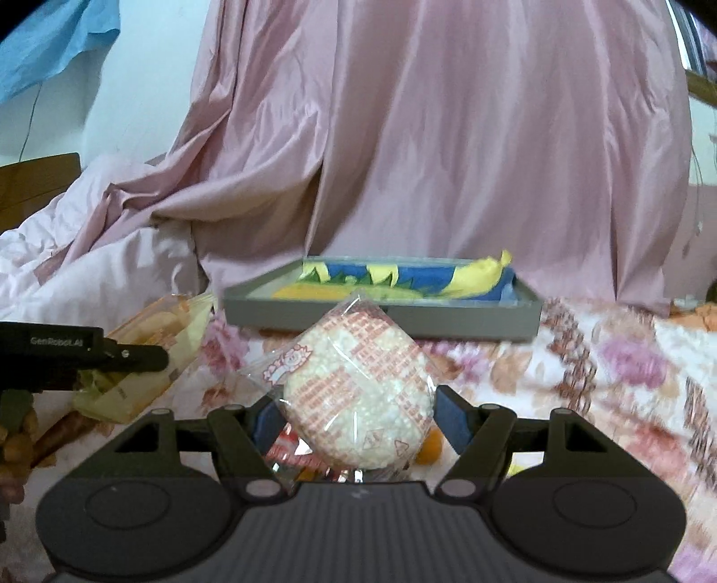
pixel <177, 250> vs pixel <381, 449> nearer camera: Pixel <381, 449>.
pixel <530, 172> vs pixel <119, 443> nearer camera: Pixel <119, 443>.
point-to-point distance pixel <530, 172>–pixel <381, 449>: 540 millimeters.
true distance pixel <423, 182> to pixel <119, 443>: 586 millimeters.
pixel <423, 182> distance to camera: 556 millimeters.
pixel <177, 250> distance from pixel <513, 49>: 640 millimeters.
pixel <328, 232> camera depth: 602 millimeters.
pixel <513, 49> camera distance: 378 millimeters.
